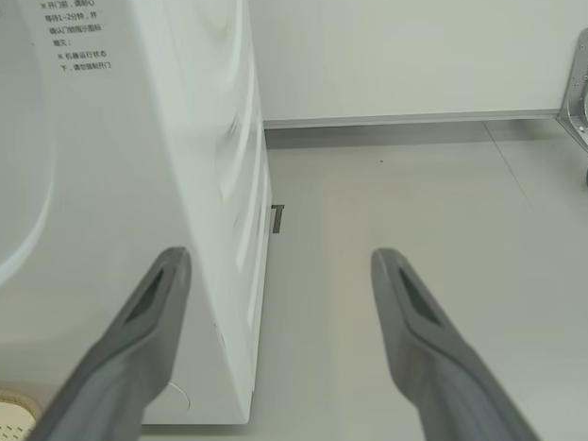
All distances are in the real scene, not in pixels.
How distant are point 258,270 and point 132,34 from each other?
0.42 metres

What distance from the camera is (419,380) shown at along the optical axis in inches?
3.65

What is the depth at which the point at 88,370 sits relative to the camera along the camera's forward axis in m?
0.07

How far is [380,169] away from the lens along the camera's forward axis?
3.108 ft

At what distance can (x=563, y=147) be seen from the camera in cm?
97.7

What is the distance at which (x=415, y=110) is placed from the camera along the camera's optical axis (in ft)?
3.06

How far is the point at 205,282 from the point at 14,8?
0.21m

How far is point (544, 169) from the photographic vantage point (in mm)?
916

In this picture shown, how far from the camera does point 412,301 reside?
0.11m

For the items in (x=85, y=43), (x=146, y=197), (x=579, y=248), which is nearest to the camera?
(x=85, y=43)

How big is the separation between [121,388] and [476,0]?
89.3 cm

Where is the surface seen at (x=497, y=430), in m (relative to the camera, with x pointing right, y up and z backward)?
(0.032, -0.033, -0.074)

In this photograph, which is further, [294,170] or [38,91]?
[294,170]

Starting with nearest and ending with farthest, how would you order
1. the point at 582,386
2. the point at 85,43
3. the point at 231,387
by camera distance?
the point at 85,43 → the point at 231,387 → the point at 582,386

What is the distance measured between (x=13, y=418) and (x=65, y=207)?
25.2 cm

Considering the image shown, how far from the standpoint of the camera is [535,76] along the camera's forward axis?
890 mm

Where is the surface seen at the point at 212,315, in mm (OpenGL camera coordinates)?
(-69, -79, -383)

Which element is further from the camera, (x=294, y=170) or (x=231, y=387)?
(x=294, y=170)

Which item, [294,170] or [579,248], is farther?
[294,170]

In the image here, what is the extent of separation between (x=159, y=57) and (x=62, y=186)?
0.353ft

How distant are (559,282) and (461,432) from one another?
0.70 m

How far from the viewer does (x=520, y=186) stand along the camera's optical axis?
0.88m

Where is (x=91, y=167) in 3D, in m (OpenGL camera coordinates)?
(-0.130, 0.034, -0.291)
